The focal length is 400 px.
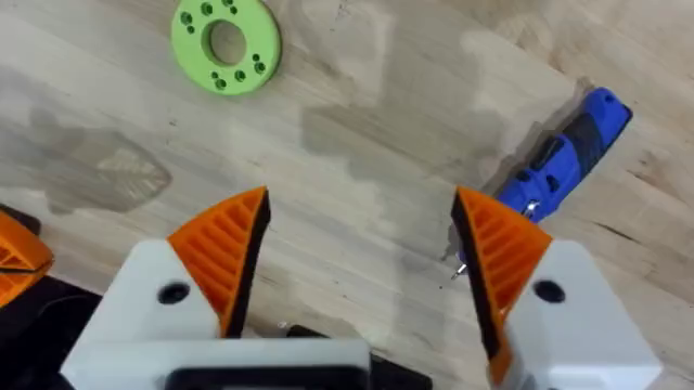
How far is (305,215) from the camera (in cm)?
42.3

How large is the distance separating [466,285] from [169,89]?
376mm

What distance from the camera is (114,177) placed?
1.339 feet

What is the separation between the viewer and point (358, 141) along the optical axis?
0.389 m

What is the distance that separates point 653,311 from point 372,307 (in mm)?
334

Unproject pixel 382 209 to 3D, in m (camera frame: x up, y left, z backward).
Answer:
(-0.021, -0.032, -0.420)

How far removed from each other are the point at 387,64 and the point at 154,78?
21.6 cm

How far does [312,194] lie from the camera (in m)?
0.413

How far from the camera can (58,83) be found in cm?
37.0

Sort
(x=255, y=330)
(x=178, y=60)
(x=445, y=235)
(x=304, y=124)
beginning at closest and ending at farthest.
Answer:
(x=178, y=60) < (x=304, y=124) < (x=445, y=235) < (x=255, y=330)

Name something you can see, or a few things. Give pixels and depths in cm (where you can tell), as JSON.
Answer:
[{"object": "lime-green ring", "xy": [226, 44]}, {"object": "screwdriver", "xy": [564, 163], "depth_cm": 35.8}]

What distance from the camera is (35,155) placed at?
399 millimetres

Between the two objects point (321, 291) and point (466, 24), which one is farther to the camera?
point (321, 291)

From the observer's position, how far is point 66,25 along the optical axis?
1.146 feet

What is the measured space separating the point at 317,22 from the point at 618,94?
28.6 cm

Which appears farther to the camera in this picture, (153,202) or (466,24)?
(153,202)

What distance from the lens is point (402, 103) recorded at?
1.227 feet

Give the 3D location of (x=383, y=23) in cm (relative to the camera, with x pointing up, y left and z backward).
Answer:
(14.5, -2.8, -34.6)
